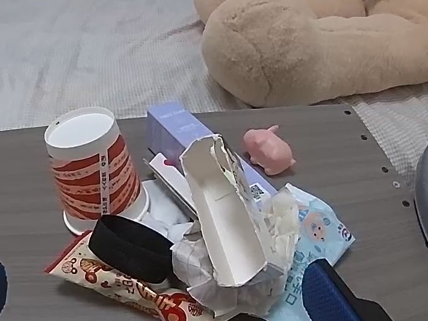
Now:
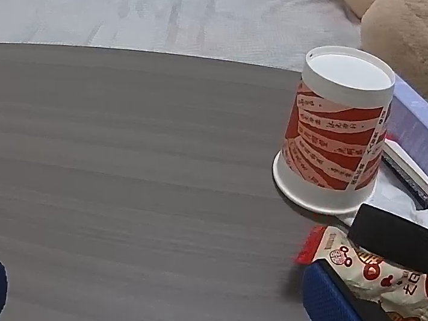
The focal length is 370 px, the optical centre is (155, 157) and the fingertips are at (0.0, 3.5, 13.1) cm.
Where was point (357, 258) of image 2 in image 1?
[80, 267]
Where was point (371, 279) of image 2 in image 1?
[93, 283]
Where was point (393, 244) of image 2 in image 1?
[107, 254]
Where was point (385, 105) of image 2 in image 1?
[104, 150]
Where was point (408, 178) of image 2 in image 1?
[178, 195]
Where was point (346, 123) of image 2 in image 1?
[73, 172]
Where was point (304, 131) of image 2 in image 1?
[57, 182]
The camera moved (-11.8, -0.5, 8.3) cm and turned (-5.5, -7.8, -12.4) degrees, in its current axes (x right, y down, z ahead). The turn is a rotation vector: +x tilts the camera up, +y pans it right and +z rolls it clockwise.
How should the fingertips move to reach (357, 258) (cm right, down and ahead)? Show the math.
In image 1: (80, 267)
Lens distortion: too large to triangulate
Estimated depth: about 15.0 cm
Right of the camera: about 9.5 cm
Down from the camera: about 4.7 cm
Offset = (right, down, depth) - fingertips = (9.5, 4.7, 15.0) - (0.0, 3.5, 13.1) = (9.5, 1.2, 1.9) cm
If I closed now, would that point be between the fingertips? no
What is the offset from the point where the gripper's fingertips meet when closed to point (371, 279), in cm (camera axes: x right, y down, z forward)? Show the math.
In image 1: (93, 283)
Lens distortion: too large to triangulate
Estimated depth: about 14.4 cm
Right of the camera: about 10.0 cm
Down from the camera: about 5.7 cm
Offset = (right, down, depth) - fingertips = (10.0, 5.7, 14.4) - (0.0, 3.5, 13.1) = (10.0, 2.2, 1.3) cm
If I closed now, would that point be between the fingertips? no
